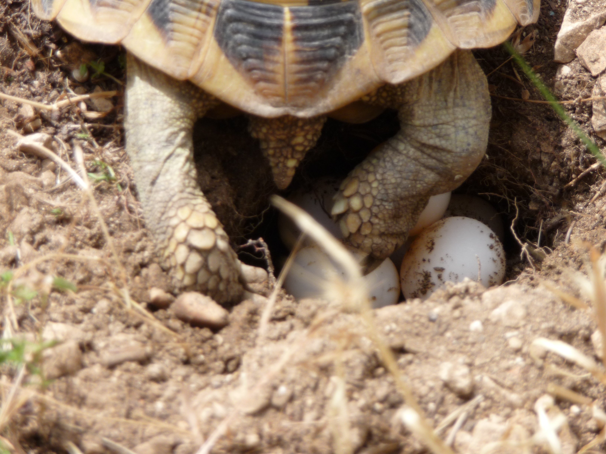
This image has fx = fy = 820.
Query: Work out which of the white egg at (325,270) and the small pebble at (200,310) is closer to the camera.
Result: The small pebble
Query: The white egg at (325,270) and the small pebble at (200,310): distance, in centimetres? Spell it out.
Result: Five centimetres
